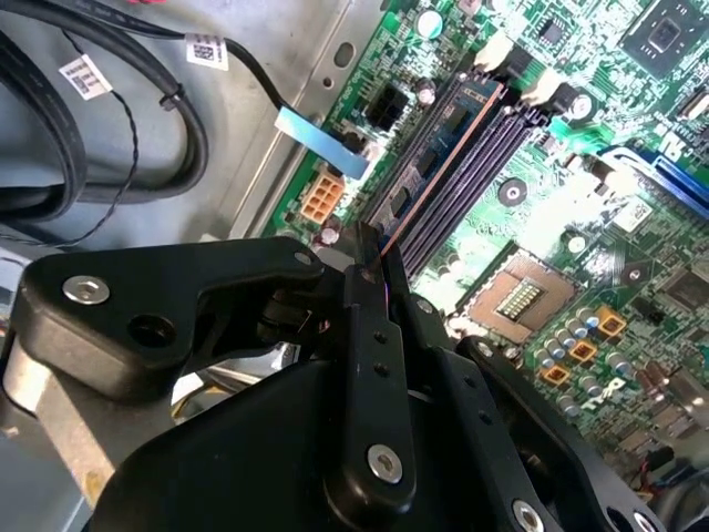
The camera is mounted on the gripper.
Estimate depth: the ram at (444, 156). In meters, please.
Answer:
0.165 m
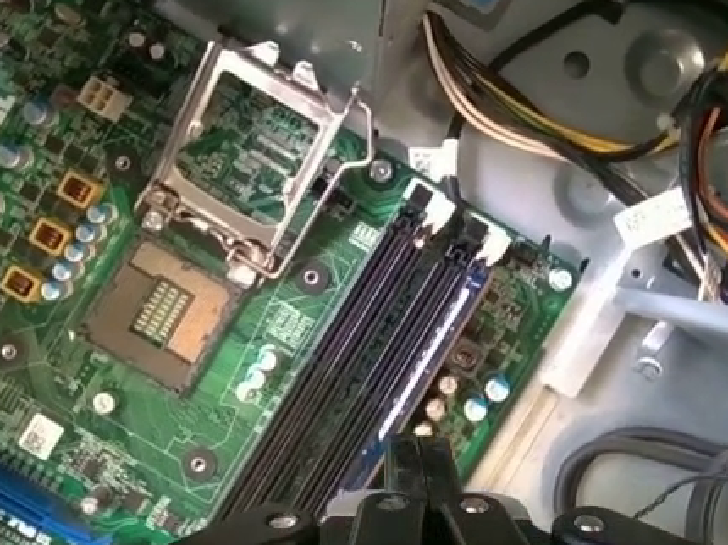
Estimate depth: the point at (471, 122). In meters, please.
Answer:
0.225 m
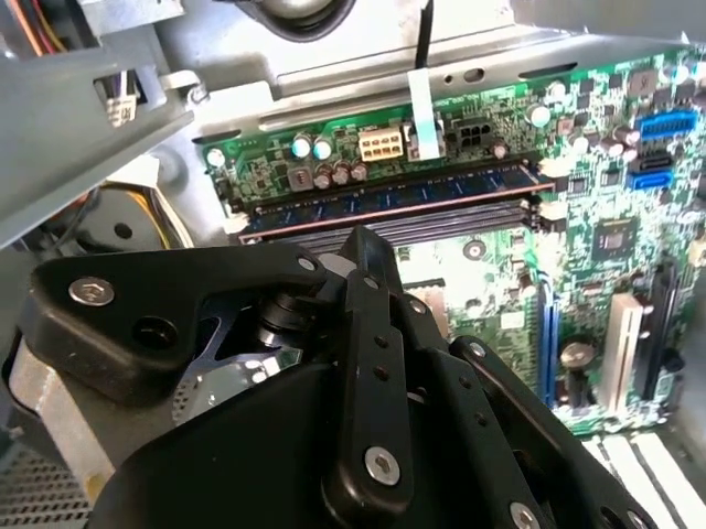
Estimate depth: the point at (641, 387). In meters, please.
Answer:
0.269 m
